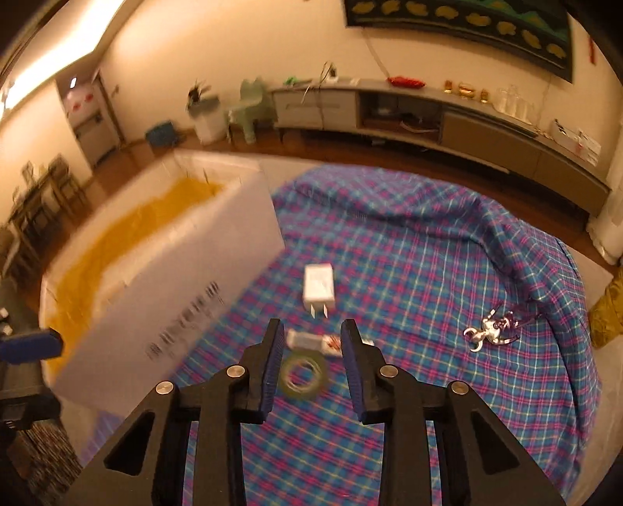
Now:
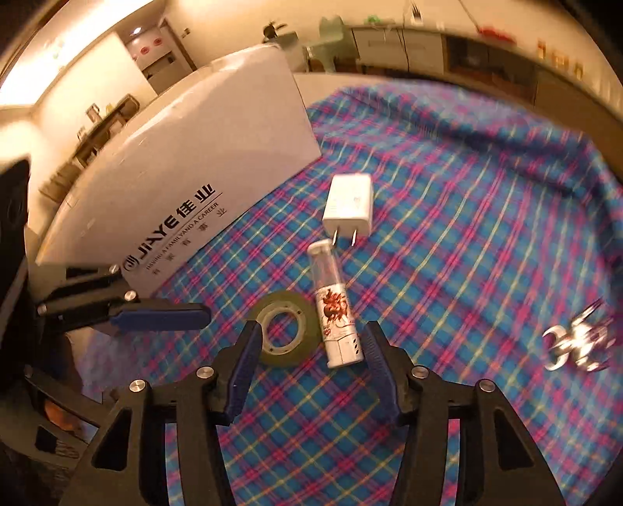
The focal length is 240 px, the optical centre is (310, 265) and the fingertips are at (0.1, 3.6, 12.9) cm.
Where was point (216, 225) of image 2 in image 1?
[217, 311]
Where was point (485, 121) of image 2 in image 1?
[402, 199]
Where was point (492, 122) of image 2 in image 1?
[407, 199]
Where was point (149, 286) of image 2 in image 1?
[167, 369]
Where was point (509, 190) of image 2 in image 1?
[423, 251]
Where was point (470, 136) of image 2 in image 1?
[392, 217]
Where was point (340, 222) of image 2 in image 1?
[316, 301]
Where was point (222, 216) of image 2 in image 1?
[222, 304]
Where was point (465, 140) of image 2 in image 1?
[387, 219]
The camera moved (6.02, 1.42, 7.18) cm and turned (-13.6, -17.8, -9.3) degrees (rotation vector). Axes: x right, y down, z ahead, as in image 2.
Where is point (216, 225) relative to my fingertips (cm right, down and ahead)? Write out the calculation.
Same point in image 1: (217, 311)
Lens distortion: small
With the camera's turn undone = (217, 311) rotated by (13.6, 17.8, 9.3) degrees = (295, 244)
Disparity in x = 295 − 216 = 79 px
Pixels from centre = 295 − 310 = -15 px
Depth = (focal length × move right − pixels from centre × move ahead) ÷ disparity = (240 × 6.02 − (-15) × 7.18) ÷ 79 = (1444.8 − (-107.7)) ÷ 79 = 1552.5 ÷ 79 = 19.7 cm
Right of the camera ≈ -8.2 cm
Down from the camera ≈ -3.5 cm
From the fingertips = (right, down, depth) − fingertips = (-8.2, -3.5, 19.7) − (0.1, 3.6, 12.9) = (-8.3, -7.1, 6.8) cm
Would closing now pinch that exact spot? no
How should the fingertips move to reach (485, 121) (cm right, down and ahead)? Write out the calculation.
Same point in image 1: (402, 199)
Lens distortion: too large to triangulate
Depth by eye ≈ 13.9 cm
Right of the camera ≈ 15.3 cm
Down from the camera ≈ -12.6 cm
From the fingertips = (right, down, depth) − fingertips = (15.3, -12.6, 13.9) − (0.1, 3.6, 12.9) = (15.2, -16.2, 1.0) cm
Would closing now pinch that exact spot? no
